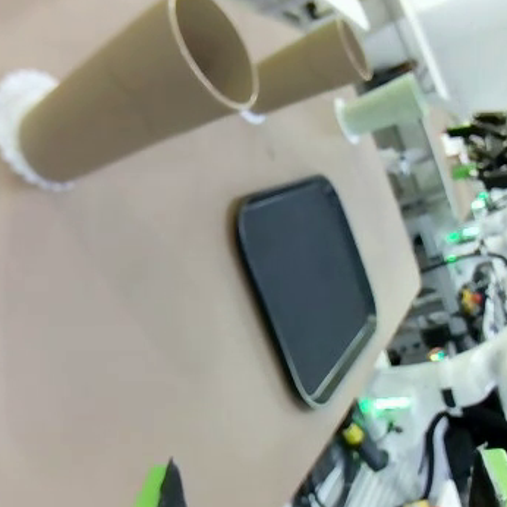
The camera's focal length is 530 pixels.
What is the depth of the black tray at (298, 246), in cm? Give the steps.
Actual size ≈ 26.1 cm
Edge pixels: (276, 190), (345, 373)
Size in the image = √((345 - 276)² + (373 - 190)²) = 196 px
Depth = focal length · actual size / size in the image = 530 · 26.1 / 196 = 70.6 cm
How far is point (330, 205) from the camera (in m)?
0.83
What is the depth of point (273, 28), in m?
0.84
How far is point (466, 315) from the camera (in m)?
2.54
